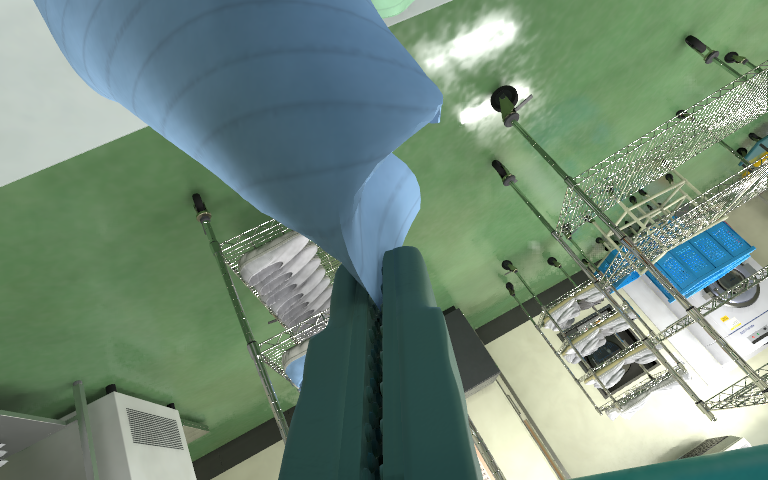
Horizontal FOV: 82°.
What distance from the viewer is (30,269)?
5.132 feet

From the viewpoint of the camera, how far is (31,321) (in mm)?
1768

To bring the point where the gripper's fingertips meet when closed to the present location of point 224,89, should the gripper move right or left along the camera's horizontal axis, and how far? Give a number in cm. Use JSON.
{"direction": "left", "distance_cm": 3.9}

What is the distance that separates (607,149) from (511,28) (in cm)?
182.5

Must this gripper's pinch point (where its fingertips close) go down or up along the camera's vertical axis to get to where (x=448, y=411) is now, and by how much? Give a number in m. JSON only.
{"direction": "down", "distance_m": 0.022}

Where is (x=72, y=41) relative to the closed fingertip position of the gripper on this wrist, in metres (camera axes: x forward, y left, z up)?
(0.019, 0.117, 0.079)

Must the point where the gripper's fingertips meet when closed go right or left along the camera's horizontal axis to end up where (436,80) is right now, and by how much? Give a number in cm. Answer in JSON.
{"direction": "right", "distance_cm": 21.3}

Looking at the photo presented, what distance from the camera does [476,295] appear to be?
4556 mm

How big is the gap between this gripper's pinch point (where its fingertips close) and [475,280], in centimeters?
410.5

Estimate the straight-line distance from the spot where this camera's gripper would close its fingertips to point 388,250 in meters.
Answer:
0.02

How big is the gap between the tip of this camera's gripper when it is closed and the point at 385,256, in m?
0.03

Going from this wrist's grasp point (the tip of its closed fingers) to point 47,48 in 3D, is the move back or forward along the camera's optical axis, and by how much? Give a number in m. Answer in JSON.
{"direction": "forward", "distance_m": 0.179}

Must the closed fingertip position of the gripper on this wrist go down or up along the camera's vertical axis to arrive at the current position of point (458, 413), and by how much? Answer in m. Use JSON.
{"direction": "down", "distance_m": 0.022}

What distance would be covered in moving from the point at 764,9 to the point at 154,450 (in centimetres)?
445.0

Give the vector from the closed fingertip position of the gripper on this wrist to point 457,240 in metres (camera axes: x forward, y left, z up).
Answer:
(3.050, -0.531, 0.001)

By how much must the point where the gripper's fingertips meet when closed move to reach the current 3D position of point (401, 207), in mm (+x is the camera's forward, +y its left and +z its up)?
(-15, -5, 14)

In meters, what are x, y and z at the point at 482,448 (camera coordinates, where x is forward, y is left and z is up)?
(1.146, -0.255, -0.540)

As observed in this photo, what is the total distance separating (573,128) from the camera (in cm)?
270.1

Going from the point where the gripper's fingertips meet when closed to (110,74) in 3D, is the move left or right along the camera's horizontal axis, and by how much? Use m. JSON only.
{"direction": "left", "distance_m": 0.095}

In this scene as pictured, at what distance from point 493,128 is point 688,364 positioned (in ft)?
15.99
